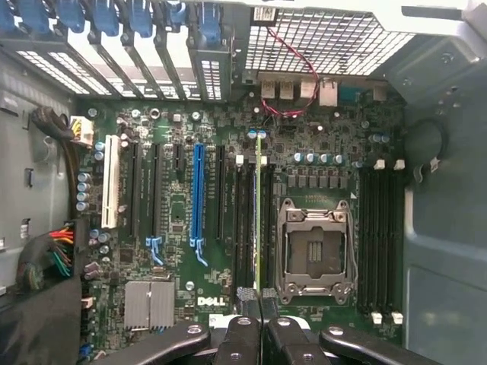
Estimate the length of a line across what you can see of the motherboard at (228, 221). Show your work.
Real size ≈ 30.6 cm
Edges: (90, 226), (399, 215)
Size in pixels = √((399 - 90)² + (226 - 215)²) = 309 px
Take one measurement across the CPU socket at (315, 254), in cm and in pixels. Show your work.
Real size ≈ 8.4 cm
Edges: (315, 209), (315, 295)
Size in pixels = 295 - 209 = 86 px
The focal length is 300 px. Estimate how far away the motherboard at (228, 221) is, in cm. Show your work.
Distance = focal length · real size / size in pixels = 300 · 30.6 / 309 = 29.7 cm
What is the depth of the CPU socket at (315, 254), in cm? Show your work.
Distance = focal length · real size / size in pixels = 300 · 8.4 / 86 = 29.3 cm
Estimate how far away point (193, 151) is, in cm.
29.1
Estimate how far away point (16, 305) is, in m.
0.185
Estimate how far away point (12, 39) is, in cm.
18.4
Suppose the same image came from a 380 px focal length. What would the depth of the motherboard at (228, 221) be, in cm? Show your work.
Distance = focal length · real size / size in pixels = 380 · 30.6 / 309 = 37.6 cm
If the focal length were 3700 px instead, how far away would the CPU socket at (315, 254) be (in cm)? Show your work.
Distance = focal length · real size / size in pixels = 3700 · 8.4 / 86 = 361.4 cm
